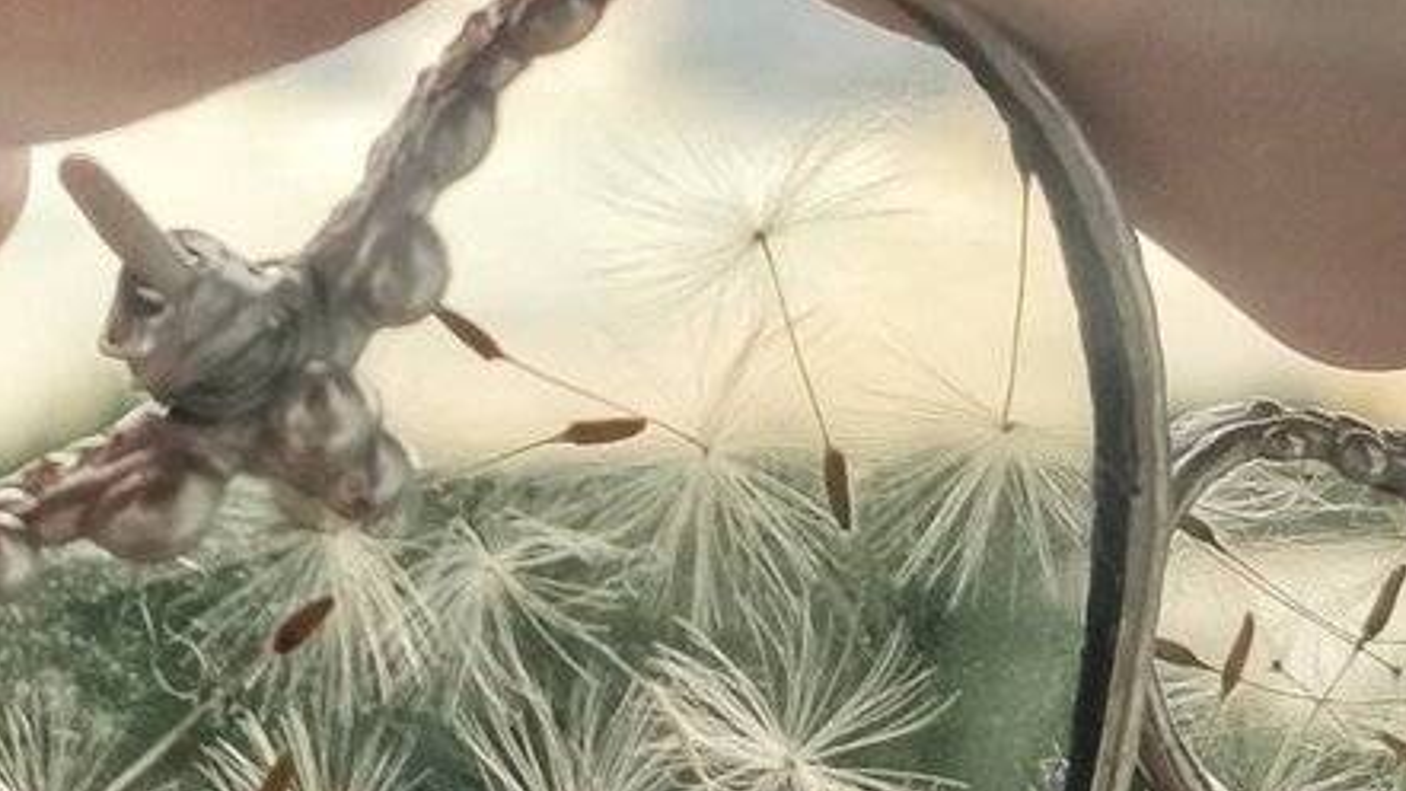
The heart-shaped pendant near (489, 719) lies at roughly 7 inches from the camera.
Seen from the camera, the soldered metal frame near (345, 460) lies at a depth of 7 inches.
